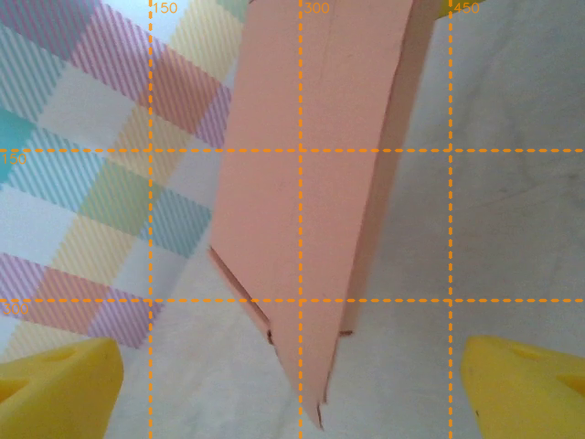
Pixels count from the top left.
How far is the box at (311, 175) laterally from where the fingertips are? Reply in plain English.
The sideways correction needed to align the end effector with the box at (311, 175) is 0.007 m right.
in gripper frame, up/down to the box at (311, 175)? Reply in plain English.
In the tool frame, the up-or-down offset from the tool line to the box at (311, 175) is 0.033 m up.
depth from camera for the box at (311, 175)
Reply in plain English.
The camera's distance to the box at (311, 175) comes out to 0.121 m.
